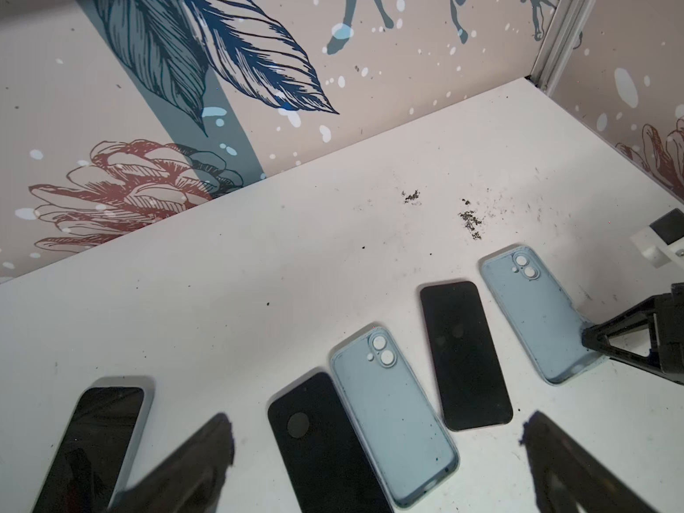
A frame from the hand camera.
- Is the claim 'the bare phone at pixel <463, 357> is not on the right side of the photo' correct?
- No.
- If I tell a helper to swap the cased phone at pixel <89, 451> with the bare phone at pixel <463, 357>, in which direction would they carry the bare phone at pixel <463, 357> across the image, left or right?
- Left.
